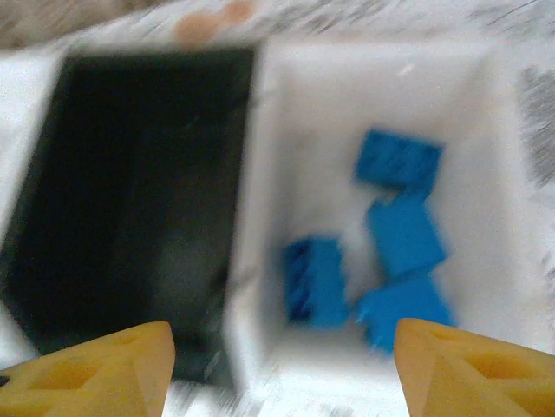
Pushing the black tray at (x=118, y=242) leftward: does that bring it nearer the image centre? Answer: no
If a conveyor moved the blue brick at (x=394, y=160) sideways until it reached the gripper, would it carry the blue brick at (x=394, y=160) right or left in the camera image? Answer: left
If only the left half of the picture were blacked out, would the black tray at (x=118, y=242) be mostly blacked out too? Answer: yes
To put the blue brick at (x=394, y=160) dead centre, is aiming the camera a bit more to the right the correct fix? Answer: yes
